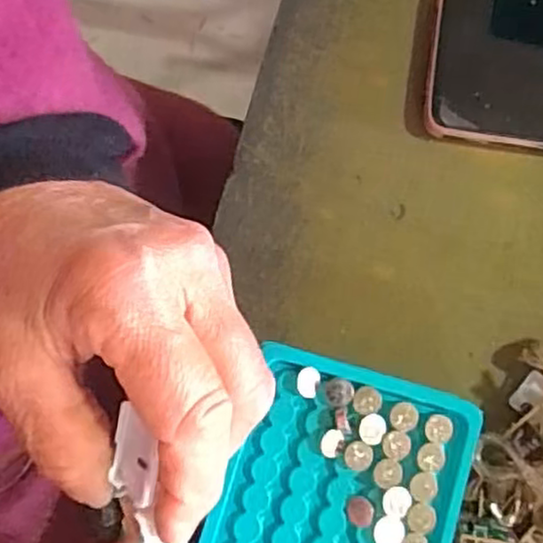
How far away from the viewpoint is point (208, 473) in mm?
203

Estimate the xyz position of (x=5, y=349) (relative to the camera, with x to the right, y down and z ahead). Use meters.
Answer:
(-0.077, 0.022, 0.213)

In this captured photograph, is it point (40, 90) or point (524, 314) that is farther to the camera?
point (524, 314)

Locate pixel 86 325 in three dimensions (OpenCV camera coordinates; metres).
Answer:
(-0.049, 0.014, 0.194)

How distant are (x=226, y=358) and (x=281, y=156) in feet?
0.443

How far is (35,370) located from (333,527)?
0.138 meters

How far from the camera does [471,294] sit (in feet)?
1.029

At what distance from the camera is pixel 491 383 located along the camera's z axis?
1.022 ft

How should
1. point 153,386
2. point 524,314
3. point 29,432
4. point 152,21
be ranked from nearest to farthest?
point 153,386 < point 29,432 < point 524,314 < point 152,21

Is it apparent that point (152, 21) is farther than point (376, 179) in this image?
Yes

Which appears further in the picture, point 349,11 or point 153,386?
point 349,11

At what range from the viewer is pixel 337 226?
31.9 centimetres

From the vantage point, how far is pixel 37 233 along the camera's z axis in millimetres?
205

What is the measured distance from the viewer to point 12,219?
21.2cm

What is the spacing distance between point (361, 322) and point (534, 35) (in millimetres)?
179

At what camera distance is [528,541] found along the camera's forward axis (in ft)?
0.922

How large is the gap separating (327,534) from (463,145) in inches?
7.10

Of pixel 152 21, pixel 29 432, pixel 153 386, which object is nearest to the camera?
pixel 153 386

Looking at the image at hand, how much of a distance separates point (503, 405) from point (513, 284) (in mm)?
55

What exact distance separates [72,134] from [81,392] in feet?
0.281

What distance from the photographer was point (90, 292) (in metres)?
0.191

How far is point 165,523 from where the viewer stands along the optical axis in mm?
210

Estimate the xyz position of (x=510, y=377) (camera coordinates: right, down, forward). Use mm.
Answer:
(109, 48, 310)
